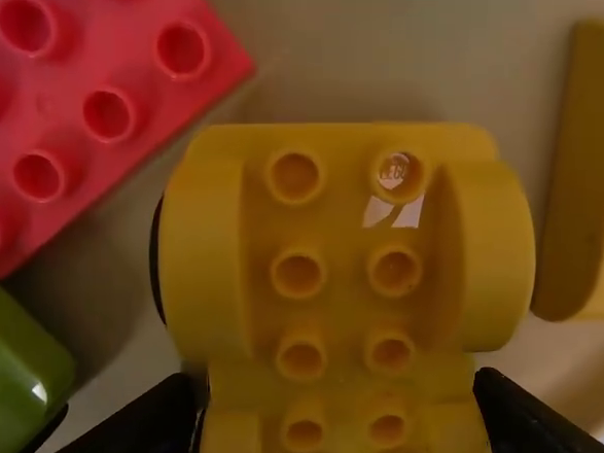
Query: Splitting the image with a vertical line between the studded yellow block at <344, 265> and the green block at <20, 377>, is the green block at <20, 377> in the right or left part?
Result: Left
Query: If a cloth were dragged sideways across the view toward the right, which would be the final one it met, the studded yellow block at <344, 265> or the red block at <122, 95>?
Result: The studded yellow block
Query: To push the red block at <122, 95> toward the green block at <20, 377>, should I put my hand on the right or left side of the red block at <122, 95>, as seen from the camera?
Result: Right
